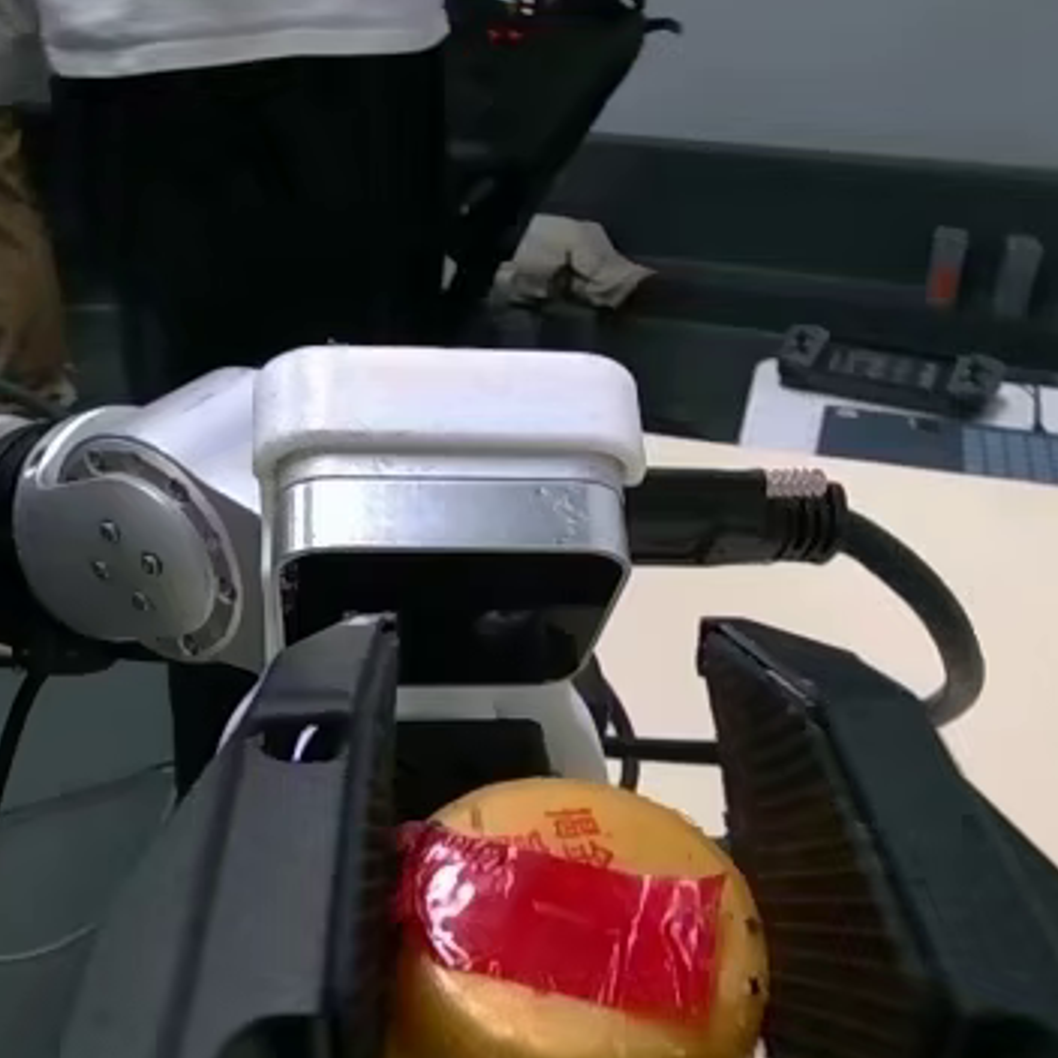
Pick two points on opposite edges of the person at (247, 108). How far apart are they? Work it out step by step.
Physical size ≈ 30.2 cm
Edges: (58, 108), (440, 108)
Size in pixels = 440 − 58 = 382 px
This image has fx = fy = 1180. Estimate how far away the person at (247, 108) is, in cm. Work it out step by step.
Depth = focal length × physical size ÷ size in pixels = 1180 × 30.2 ÷ 382 = 93.3 cm
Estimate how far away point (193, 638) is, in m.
0.257
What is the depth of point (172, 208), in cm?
92.6
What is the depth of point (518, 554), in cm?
13.0
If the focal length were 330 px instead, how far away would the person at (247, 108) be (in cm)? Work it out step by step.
Depth = focal length × physical size ÷ size in pixels = 330 × 30.2 ÷ 382 = 26.1 cm
